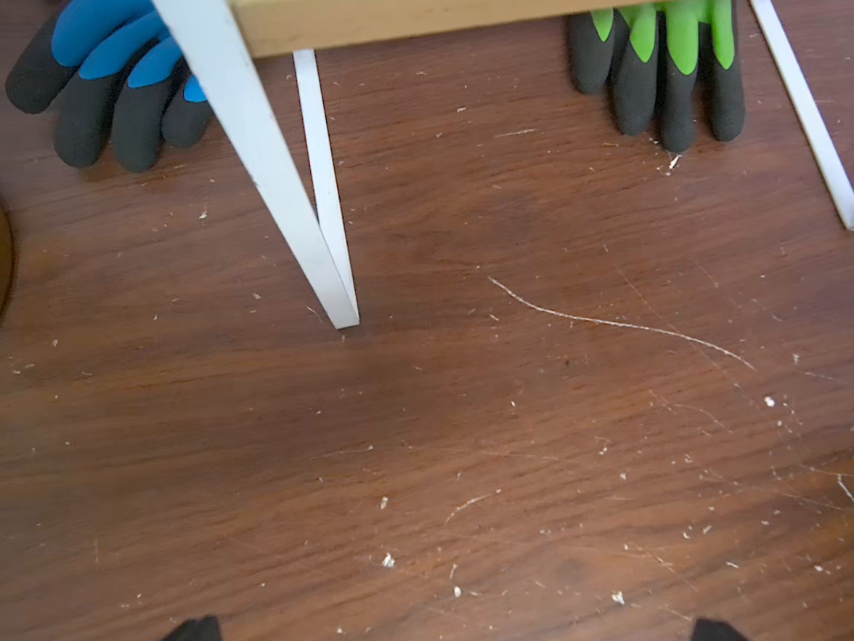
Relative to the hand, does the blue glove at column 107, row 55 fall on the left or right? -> Left.
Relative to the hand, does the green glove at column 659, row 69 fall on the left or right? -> Right.
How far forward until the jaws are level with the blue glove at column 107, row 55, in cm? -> Approx. 22.2 centimeters.
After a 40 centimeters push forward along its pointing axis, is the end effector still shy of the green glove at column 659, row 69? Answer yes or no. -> No.
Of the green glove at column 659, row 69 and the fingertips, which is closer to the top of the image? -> The green glove at column 659, row 69.
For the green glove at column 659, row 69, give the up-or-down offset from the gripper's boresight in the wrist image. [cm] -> Up 9.7 centimeters.
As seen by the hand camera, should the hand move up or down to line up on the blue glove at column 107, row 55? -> Up.
